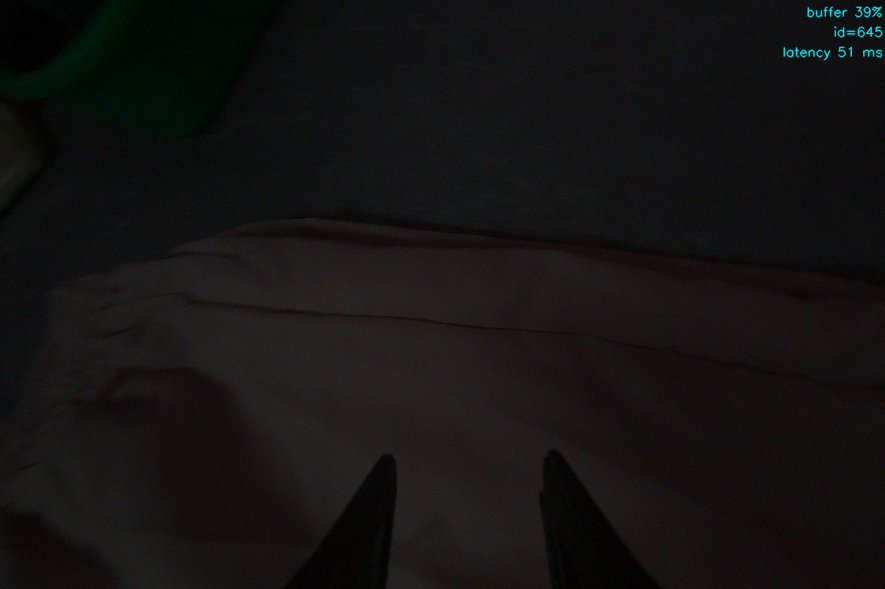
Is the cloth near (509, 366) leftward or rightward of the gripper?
right
